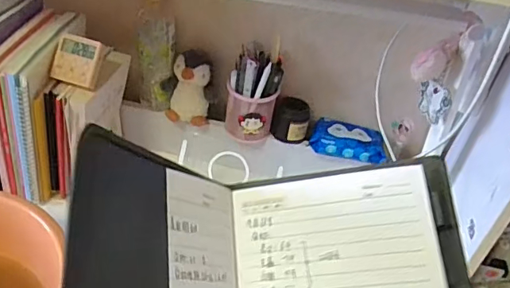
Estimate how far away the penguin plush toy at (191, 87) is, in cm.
85.2
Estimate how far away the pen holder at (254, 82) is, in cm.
83.4
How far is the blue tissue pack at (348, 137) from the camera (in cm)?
85.0
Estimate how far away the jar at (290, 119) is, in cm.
86.0
